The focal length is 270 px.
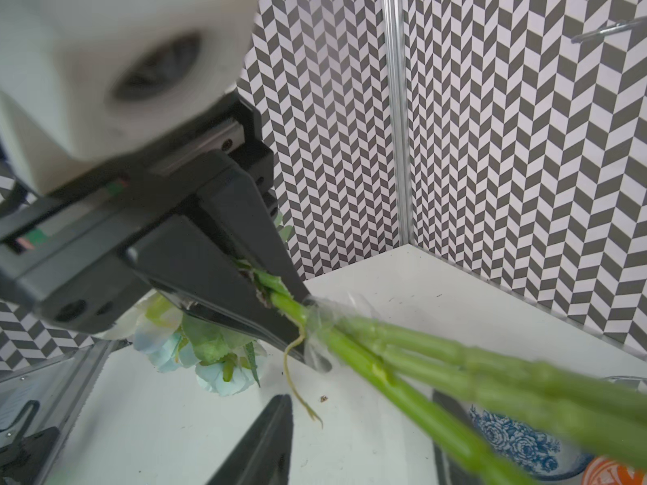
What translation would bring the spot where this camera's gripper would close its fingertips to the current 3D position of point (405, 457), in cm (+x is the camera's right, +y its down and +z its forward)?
(7.8, 15.5, 17.6)

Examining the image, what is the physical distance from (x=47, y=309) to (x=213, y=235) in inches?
1.91

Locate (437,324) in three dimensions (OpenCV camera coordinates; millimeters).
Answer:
(195, 131, 443)

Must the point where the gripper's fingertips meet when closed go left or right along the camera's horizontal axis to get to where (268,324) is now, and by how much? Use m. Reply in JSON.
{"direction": "left", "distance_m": 0.028}

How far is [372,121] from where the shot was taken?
655 millimetres

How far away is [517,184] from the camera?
0.43 meters

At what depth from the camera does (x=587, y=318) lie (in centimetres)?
36.8

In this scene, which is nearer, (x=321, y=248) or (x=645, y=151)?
(x=645, y=151)

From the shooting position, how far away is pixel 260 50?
0.53 metres

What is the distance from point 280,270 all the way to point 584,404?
9.2cm

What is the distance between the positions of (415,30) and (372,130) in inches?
7.75

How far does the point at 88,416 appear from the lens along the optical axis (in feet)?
1.33

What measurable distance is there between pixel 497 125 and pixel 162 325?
527 mm

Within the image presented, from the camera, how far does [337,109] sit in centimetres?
61.4

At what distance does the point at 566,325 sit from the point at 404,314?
248 mm

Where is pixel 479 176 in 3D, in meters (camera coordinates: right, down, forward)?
(0.295, -0.116, 0.493)

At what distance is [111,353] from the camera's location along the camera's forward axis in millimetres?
526

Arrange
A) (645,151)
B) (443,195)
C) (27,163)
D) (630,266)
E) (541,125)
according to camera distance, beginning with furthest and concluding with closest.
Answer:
(443,195), (541,125), (630,266), (645,151), (27,163)

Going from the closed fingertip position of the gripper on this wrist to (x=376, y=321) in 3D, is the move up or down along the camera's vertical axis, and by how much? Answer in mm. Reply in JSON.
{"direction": "up", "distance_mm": 35}

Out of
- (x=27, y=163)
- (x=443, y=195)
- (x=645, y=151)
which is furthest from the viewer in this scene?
(x=443, y=195)

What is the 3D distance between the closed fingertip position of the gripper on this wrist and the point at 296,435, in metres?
0.27

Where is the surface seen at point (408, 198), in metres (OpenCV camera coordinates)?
(0.232, -0.107, 0.712)

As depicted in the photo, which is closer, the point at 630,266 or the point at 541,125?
the point at 630,266

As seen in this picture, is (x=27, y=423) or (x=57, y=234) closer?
(x=57, y=234)

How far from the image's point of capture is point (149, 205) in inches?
3.68

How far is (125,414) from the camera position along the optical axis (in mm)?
392

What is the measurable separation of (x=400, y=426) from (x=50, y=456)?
0.43 meters
